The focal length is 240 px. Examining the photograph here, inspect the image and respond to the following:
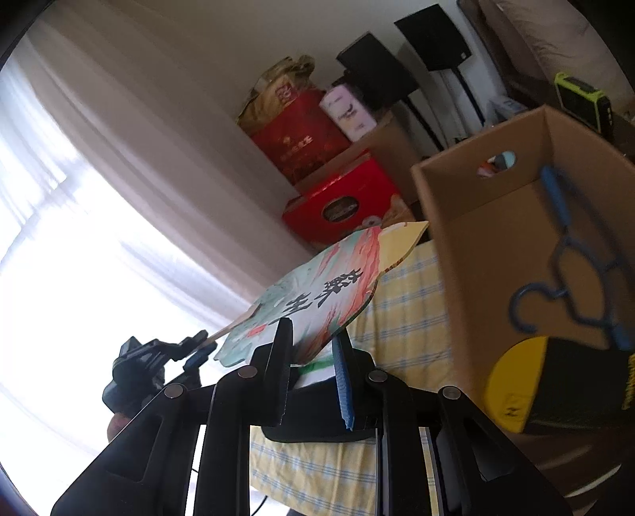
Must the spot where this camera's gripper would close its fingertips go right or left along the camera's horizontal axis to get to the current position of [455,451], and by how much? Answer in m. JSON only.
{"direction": "right", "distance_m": 0.036}

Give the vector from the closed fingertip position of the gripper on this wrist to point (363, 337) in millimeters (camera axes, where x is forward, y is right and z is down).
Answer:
(200, 72, 67)

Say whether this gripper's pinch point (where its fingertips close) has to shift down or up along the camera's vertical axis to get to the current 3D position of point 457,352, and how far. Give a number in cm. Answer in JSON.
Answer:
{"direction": "down", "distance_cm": 1.9}

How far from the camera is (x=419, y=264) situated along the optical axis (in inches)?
13.19

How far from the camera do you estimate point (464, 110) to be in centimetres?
70.4

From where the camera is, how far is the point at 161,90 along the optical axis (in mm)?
446

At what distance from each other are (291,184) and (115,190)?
528 millimetres

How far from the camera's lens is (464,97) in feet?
2.168

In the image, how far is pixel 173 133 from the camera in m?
0.457

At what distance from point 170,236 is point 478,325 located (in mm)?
511

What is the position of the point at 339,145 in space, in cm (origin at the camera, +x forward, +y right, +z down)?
(64.7, 8.3, -34.1)

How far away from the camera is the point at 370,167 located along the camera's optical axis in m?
0.564

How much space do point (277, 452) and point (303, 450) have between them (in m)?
0.057

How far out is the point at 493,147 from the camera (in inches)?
9.11

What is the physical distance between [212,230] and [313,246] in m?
0.370

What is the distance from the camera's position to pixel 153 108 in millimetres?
424

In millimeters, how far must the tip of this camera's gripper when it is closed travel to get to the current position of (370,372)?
55

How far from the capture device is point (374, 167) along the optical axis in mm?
561

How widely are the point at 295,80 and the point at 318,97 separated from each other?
8.4 centimetres

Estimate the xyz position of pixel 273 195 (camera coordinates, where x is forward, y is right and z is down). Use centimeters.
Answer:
(73.5, -11.8, -21.2)

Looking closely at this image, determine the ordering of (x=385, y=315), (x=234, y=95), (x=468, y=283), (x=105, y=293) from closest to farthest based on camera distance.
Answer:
1. (x=468, y=283)
2. (x=385, y=315)
3. (x=105, y=293)
4. (x=234, y=95)

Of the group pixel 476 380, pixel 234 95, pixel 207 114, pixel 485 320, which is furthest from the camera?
pixel 234 95

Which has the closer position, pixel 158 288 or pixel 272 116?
pixel 158 288

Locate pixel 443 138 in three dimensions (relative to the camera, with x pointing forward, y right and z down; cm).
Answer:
(70.2, 47.3, -44.9)

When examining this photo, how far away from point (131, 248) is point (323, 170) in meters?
0.547

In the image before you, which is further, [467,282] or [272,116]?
[272,116]

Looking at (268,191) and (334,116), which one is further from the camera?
(268,191)
